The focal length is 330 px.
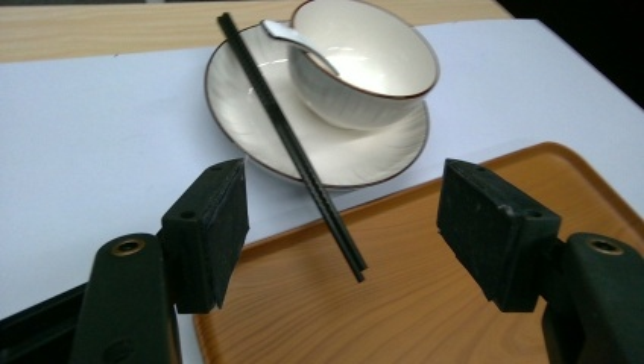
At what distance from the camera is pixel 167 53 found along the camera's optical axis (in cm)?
28.6

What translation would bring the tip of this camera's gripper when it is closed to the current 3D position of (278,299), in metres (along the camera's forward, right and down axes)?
(0.083, -0.035, 0.062)

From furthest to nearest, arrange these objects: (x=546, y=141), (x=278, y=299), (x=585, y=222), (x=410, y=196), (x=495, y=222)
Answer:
(x=546, y=141) → (x=585, y=222) → (x=410, y=196) → (x=278, y=299) → (x=495, y=222)

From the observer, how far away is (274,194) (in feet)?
0.775

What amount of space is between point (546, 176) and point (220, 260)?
13.22 inches

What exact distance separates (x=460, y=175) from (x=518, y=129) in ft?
1.021

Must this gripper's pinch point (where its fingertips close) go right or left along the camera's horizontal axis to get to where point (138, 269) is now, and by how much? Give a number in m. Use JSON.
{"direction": "left", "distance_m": 0.045}

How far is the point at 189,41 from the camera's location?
1.037 feet

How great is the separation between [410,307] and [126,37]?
32.8 cm

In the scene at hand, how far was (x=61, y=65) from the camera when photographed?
252 mm

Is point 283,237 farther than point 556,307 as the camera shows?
Yes

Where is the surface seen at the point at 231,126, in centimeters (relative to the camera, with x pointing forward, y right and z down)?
(24.1, -6.6, -4.1)

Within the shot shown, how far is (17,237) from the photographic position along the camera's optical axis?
0.599 ft

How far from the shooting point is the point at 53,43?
273 millimetres

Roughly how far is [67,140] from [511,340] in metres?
0.326

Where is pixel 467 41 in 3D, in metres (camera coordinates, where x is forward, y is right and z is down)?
(0.419, 0.185, -0.180)

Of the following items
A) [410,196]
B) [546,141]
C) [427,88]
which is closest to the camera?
[427,88]

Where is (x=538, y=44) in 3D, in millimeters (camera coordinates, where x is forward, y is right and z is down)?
(472, 312, -199)

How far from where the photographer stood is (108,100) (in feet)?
0.808

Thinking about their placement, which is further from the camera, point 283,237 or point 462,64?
point 462,64

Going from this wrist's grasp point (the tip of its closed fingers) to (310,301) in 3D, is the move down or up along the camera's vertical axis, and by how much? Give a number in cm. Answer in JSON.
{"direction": "down", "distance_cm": 6.5}

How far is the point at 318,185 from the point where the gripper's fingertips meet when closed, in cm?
9.1

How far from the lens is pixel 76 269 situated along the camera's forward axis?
0.594 feet

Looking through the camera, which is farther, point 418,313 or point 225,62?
point 225,62

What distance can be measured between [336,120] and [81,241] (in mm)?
177

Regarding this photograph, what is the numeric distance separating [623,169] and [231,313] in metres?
0.430

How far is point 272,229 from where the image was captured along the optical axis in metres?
0.222
